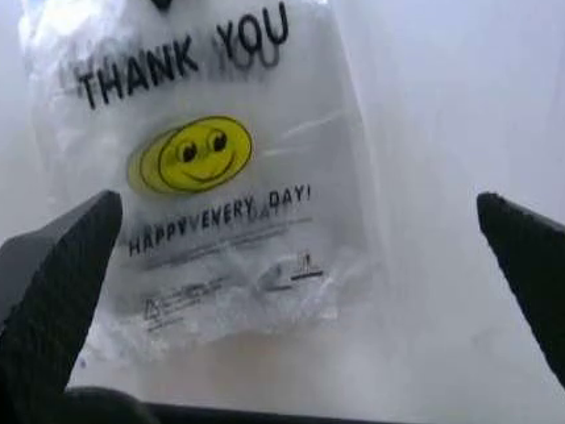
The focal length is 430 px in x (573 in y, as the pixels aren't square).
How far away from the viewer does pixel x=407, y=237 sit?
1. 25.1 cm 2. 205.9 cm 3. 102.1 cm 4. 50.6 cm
4. 50.6 cm
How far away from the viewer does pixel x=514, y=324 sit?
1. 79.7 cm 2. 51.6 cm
2. 51.6 cm
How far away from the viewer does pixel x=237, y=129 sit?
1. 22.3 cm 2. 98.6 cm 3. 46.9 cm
3. 46.9 cm
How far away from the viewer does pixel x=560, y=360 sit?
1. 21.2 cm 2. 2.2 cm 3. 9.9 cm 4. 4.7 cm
3. 9.9 cm
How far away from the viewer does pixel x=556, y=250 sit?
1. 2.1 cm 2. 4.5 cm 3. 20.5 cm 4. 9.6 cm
4. 9.6 cm
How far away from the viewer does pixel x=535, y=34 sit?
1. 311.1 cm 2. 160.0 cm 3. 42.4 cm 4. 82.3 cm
3. 42.4 cm
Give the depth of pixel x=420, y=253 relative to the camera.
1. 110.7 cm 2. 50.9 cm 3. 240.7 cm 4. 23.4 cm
2. 50.9 cm
